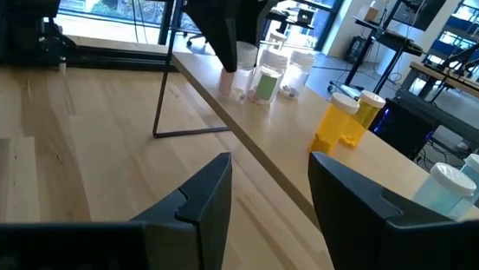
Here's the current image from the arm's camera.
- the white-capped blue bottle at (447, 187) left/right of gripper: right
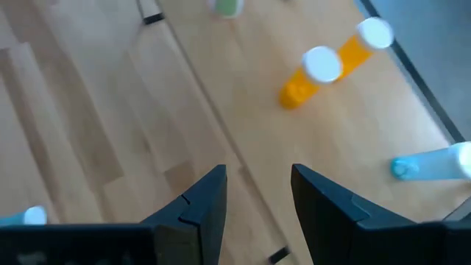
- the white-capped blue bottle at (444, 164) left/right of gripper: right
